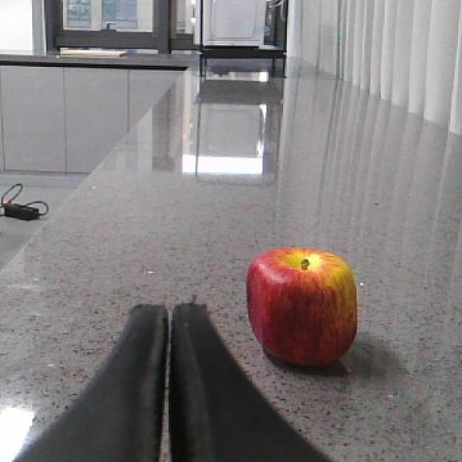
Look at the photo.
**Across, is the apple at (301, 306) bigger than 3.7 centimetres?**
yes

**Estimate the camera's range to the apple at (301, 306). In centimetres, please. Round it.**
I'd estimate 37 centimetres.

